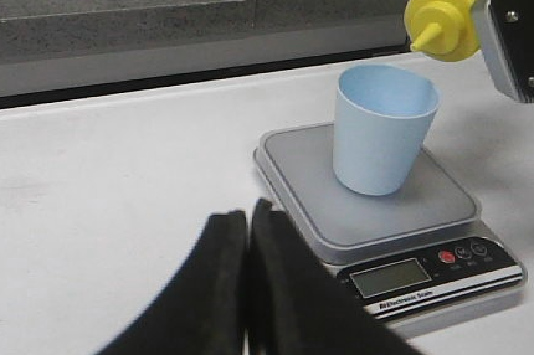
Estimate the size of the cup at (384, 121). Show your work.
True span ≈ 10.1 cm
Edges: (375, 195), (392, 66)
Span in pixels = √((392 − 375)² + (195 − 66)²) = 130 px
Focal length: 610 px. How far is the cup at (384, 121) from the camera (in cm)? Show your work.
Distance = focal length × true span / span in pixels = 610 × 10.1 / 130 = 47.4 cm
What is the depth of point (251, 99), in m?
0.65
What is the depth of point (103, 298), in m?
0.42
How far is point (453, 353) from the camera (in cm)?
40.2
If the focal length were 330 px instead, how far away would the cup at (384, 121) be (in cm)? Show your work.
Distance = focal length × true span / span in pixels = 330 × 10.1 / 130 = 25.6 cm
